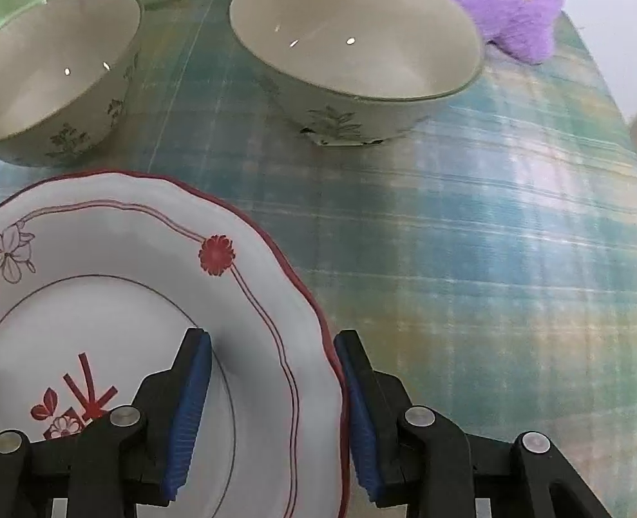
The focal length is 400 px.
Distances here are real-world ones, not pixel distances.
Input: What is the direct line distance between pixel (321, 265) and pixel (576, 216)? A rough figure will do. Reply in plain English.
Output: Measured in 3D, the distance from pixel (321, 265) to pixel (576, 216) is 17 cm.
Input: How far off is pixel (337, 21) from pixel (514, 38)? A rough figure will do. Reply in plain English.
Output: The segment joining pixel (514, 38) and pixel (337, 21) has a length of 16 cm.
Input: Is the gap between the camera and pixel (579, 31) smaller than 60 cm?
Output: Yes.
